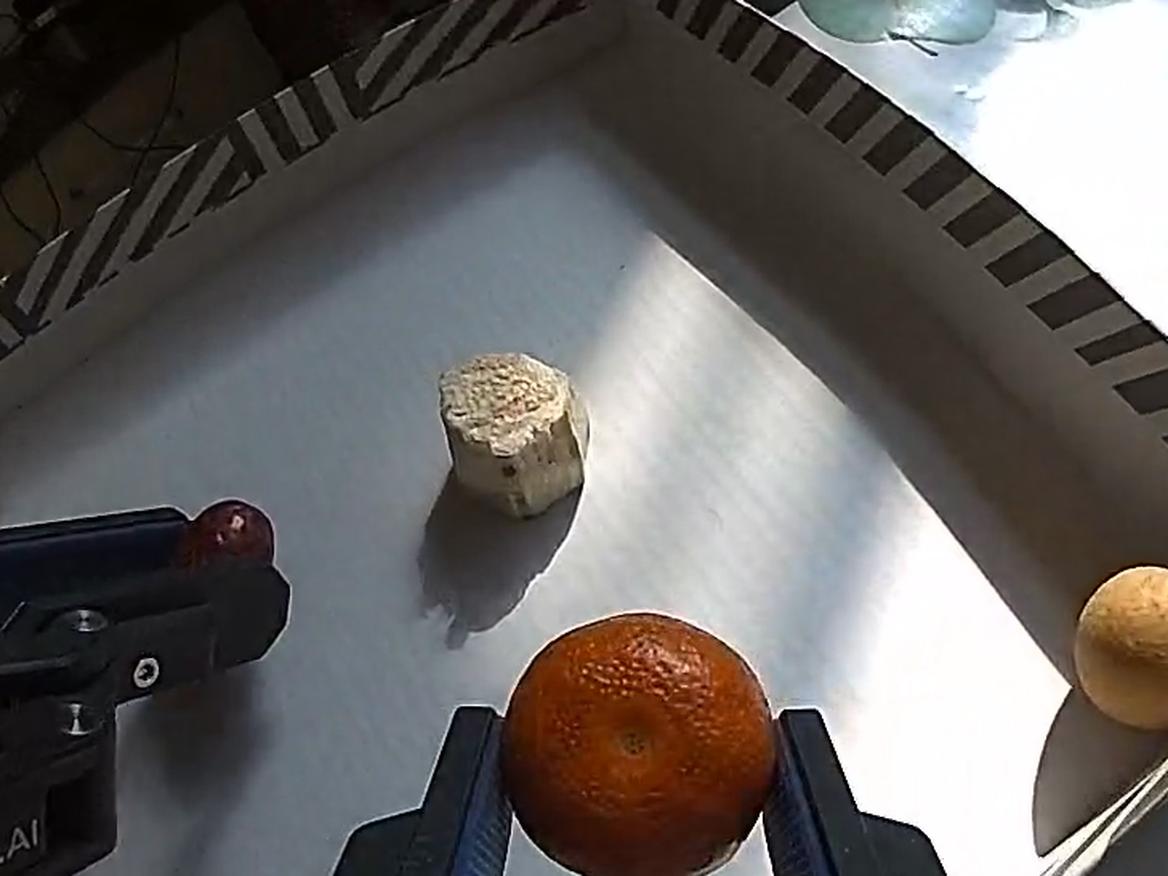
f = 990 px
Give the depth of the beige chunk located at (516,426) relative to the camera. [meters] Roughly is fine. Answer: Roughly 0.18m.
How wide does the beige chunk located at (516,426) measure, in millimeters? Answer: Probably around 26mm.
